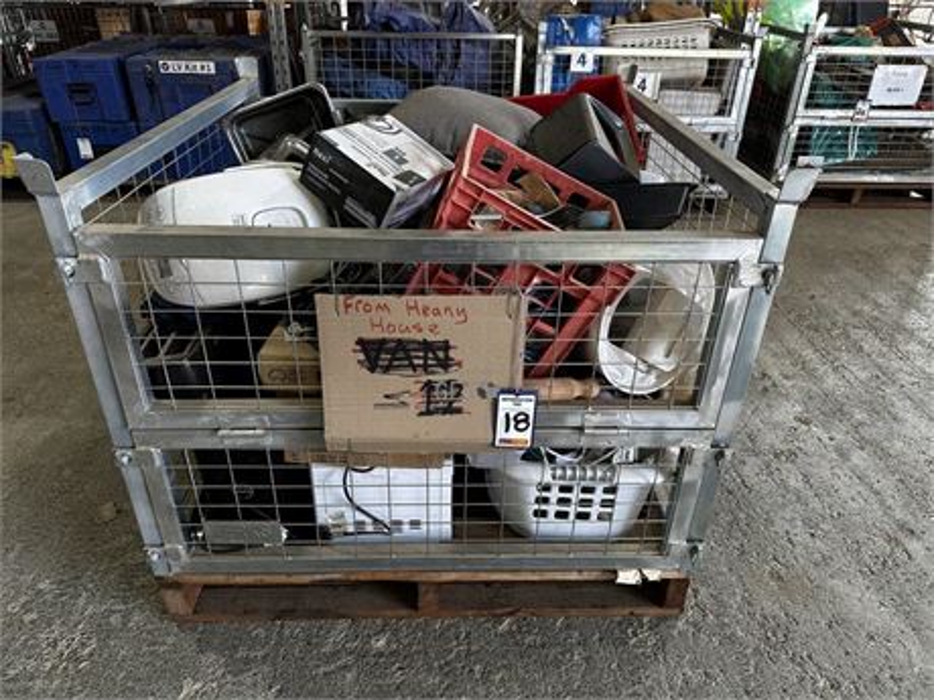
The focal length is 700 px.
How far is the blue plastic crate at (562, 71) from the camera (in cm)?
330.7
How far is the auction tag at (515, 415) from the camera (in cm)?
108.1
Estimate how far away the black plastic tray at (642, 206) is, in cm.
127.4
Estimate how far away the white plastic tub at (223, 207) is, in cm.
114.4
